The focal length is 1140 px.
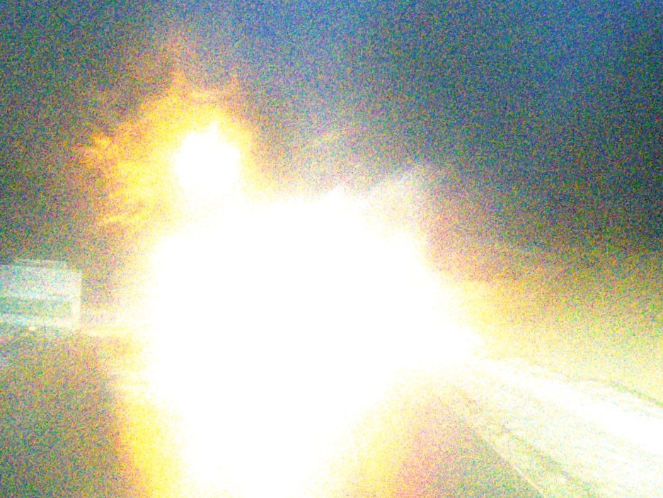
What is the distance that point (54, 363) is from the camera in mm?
23480

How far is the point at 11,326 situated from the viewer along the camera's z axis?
31.4 meters

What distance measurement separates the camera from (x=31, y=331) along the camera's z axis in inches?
1233

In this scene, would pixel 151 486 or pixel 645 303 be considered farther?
pixel 645 303

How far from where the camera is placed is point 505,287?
31755 millimetres

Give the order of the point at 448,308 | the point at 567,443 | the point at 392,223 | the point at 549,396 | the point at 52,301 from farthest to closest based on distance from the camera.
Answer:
the point at 392,223
the point at 448,308
the point at 52,301
the point at 549,396
the point at 567,443

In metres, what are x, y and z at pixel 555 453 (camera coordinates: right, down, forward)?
(2.29, 1.98, 11.51)

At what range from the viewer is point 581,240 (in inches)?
968

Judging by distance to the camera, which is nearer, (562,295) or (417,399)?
(417,399)

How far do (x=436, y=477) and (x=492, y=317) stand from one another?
24.0 metres

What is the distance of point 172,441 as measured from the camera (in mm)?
13009

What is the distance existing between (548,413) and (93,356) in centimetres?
1379

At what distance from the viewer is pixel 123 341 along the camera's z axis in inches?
1216

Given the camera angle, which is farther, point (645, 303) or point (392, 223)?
point (392, 223)

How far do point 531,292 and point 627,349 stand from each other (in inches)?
384

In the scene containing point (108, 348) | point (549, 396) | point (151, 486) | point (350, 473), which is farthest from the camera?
point (108, 348)

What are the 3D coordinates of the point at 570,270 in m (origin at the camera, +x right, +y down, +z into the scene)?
(4.70, 0.41, 22.35)

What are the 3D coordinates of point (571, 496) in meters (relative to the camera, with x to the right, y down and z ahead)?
(1.93, 1.90, 9.05)

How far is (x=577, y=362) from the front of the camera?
69.4 feet

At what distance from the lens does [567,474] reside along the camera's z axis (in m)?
9.99

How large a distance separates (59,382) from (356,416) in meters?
7.57

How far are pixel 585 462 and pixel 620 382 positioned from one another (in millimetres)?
7459

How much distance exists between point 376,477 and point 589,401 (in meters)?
7.11
